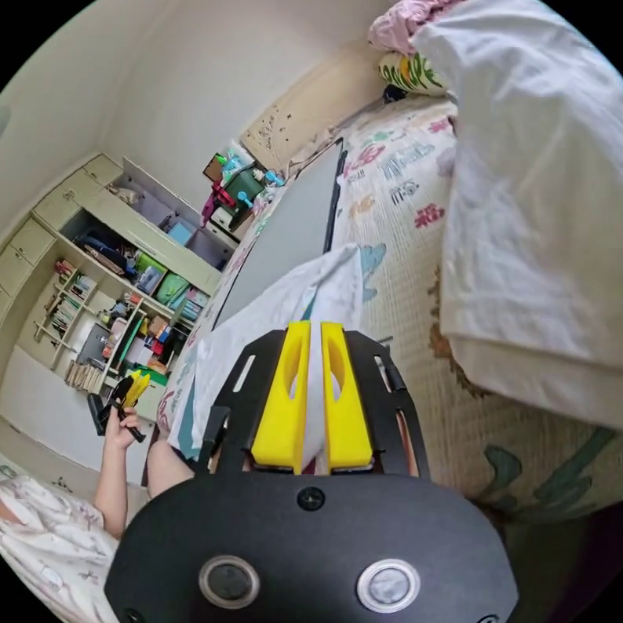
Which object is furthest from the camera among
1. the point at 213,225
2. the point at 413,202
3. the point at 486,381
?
the point at 213,225

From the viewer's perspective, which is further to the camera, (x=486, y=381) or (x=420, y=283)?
(x=420, y=283)

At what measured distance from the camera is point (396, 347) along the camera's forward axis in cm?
23.8

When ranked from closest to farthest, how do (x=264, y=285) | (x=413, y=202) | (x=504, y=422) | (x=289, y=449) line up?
1. (x=289, y=449)
2. (x=504, y=422)
3. (x=413, y=202)
4. (x=264, y=285)

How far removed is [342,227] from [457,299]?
0.415 meters

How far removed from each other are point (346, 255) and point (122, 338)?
2.920 meters

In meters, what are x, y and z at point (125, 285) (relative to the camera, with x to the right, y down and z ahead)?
(-2.383, -0.381, 2.245)

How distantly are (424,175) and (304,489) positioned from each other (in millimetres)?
535

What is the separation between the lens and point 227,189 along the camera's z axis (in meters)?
2.241

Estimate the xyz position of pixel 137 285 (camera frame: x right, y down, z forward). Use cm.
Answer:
(-230.2, -37.8, 240.9)

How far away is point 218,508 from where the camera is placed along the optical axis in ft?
0.122

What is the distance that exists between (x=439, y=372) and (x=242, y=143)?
9.613 feet

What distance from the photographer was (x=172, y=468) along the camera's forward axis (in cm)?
48.8

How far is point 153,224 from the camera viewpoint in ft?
8.541

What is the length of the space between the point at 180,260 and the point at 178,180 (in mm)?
1169

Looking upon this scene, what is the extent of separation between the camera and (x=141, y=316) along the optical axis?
7.973 feet

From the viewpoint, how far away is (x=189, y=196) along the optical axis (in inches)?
107.72

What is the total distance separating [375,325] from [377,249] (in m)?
0.155

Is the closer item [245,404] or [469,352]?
[245,404]

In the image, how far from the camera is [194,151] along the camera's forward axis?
2.179 m

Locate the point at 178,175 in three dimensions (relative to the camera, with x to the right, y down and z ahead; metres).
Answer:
(-1.847, -1.923, 2.453)

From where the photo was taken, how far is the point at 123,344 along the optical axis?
7.175 ft
